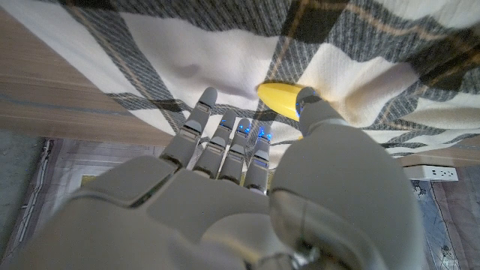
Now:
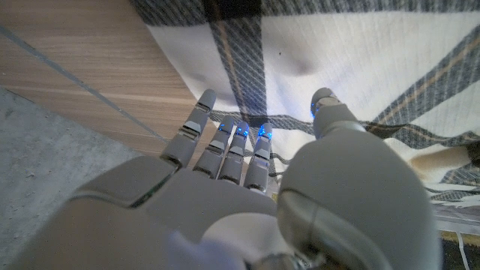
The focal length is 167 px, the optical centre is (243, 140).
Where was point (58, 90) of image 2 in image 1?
out of view
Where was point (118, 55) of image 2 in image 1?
out of view
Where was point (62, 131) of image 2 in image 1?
out of view
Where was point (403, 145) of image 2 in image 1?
[342, 61]
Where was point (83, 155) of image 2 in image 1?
out of view
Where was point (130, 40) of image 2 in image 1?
out of view
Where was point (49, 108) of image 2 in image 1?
out of view
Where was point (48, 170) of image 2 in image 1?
out of view
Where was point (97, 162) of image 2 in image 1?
out of view
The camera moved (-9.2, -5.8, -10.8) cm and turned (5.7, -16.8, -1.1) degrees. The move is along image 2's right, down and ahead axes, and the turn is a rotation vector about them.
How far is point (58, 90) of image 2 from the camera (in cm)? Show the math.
Same point in image 1: out of view, so can't triangulate
Depth by eye: about 28.2 cm
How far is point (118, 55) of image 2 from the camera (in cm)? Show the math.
Same point in image 1: out of view, so can't triangulate
Depth by eye: about 18.2 cm
